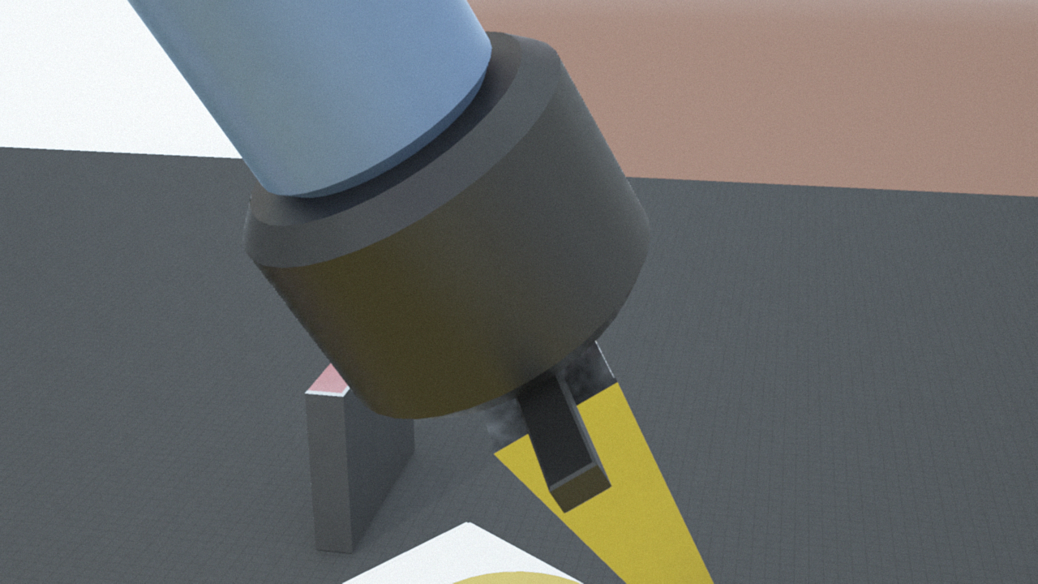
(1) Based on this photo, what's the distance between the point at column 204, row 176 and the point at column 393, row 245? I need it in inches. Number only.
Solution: 187
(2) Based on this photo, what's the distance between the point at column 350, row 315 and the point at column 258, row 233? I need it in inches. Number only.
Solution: 1
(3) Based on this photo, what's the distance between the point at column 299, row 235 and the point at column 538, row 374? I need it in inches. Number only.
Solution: 2
